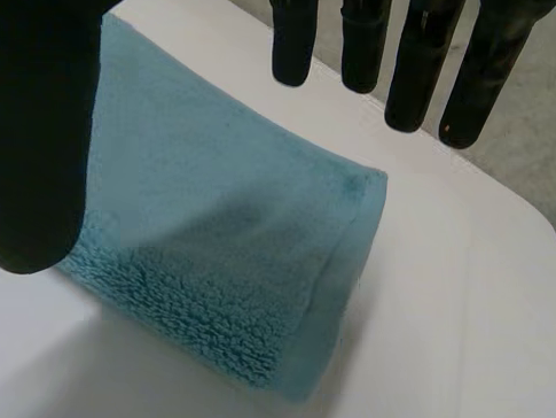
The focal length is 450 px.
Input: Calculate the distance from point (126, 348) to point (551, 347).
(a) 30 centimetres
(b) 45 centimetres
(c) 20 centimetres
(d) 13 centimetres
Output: (a) 30 centimetres
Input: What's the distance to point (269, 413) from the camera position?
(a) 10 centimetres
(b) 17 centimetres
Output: (b) 17 centimetres
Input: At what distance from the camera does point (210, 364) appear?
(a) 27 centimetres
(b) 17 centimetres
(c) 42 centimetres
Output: (b) 17 centimetres
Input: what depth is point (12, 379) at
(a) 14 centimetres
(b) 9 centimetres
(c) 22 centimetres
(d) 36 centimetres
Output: (a) 14 centimetres
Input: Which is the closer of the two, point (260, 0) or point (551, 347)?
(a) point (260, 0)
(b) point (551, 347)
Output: (b) point (551, 347)
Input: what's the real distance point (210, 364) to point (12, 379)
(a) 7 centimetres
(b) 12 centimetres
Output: (a) 7 centimetres
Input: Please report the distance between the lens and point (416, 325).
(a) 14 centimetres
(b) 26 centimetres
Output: (b) 26 centimetres
